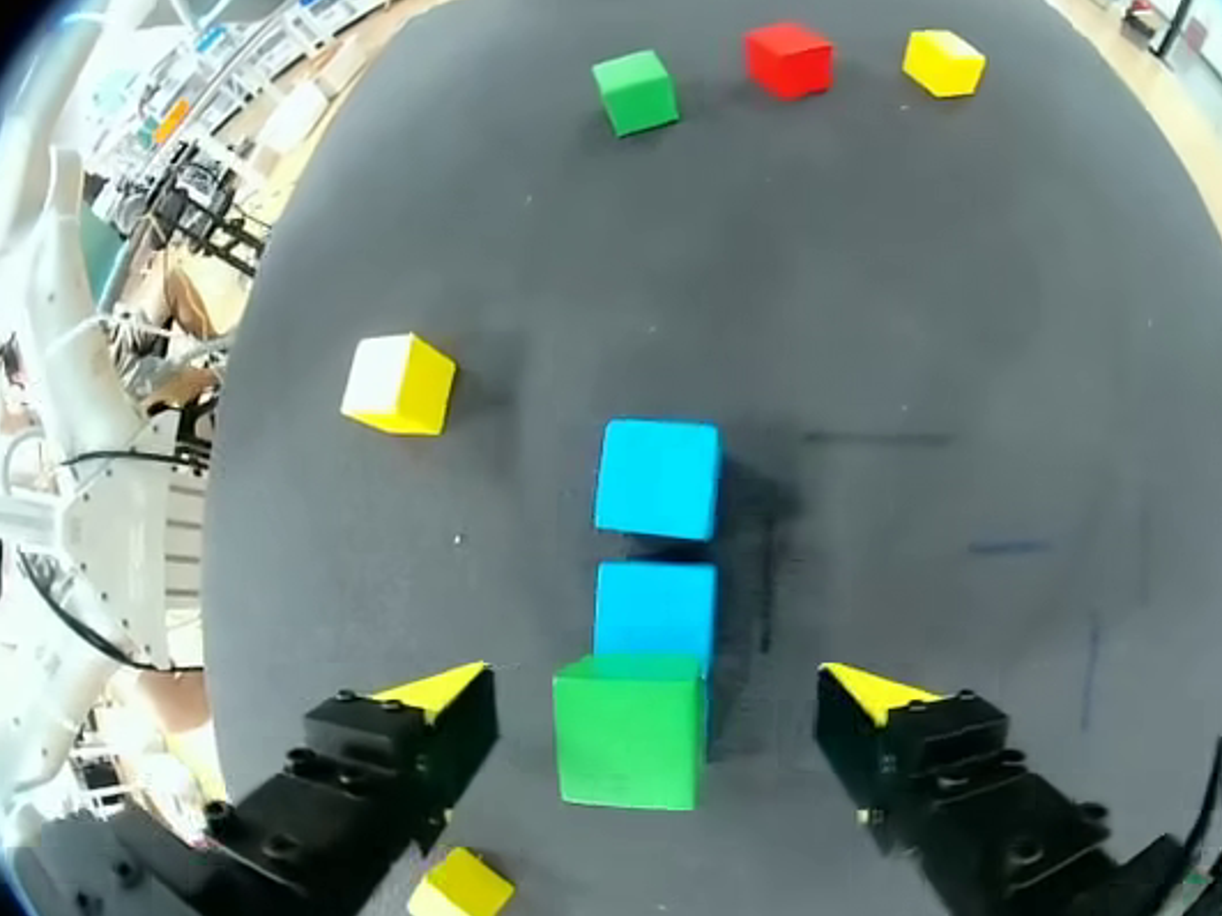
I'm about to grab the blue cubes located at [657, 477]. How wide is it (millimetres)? It's about 31 millimetres across.
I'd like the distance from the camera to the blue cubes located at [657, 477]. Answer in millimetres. That's 128 millimetres.
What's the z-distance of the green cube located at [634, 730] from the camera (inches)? Its depth is about 3.6 inches.
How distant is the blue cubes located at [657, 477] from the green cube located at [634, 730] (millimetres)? It's about 64 millimetres.
